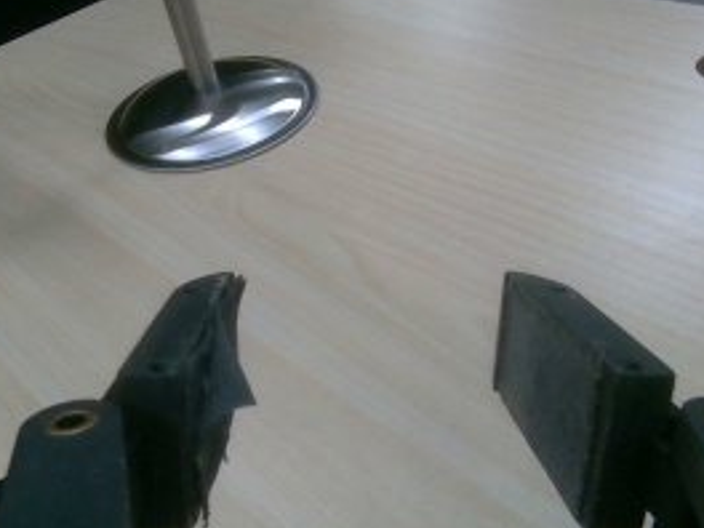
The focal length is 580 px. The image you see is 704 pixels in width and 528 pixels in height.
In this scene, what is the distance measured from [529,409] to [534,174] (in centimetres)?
24.0

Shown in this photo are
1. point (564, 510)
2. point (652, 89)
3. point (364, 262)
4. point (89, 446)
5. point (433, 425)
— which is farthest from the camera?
point (652, 89)

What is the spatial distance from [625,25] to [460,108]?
15.2 centimetres

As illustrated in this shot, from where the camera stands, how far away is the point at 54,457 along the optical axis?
58 millimetres

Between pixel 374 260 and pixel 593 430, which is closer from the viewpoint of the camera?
pixel 593 430

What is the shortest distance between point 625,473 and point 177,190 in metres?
0.300

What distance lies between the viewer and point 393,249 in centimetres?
28.2

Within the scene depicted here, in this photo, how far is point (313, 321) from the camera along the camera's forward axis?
0.255m

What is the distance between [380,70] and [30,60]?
307mm

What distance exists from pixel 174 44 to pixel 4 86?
14.1 cm

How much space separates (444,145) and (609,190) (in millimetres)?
91

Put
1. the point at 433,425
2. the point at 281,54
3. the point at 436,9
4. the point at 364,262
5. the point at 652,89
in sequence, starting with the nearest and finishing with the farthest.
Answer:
the point at 433,425, the point at 364,262, the point at 652,89, the point at 281,54, the point at 436,9

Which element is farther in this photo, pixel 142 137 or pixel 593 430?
pixel 142 137

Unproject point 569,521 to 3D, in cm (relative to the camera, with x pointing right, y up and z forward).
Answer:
(7.0, -8.3, 18.8)

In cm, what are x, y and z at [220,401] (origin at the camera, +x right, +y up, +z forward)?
(-1.9, -2.0, 8.3)

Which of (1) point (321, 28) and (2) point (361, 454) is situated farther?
(1) point (321, 28)

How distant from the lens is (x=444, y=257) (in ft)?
0.903

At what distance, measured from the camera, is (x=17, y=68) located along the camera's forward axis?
1.553ft

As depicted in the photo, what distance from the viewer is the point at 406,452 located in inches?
8.22

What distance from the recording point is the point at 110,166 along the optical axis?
357 millimetres

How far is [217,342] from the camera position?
8.6 centimetres

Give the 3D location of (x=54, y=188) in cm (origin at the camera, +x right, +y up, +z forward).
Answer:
(-18.4, 4.7, 34.7)

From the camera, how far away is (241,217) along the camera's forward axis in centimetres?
31.0
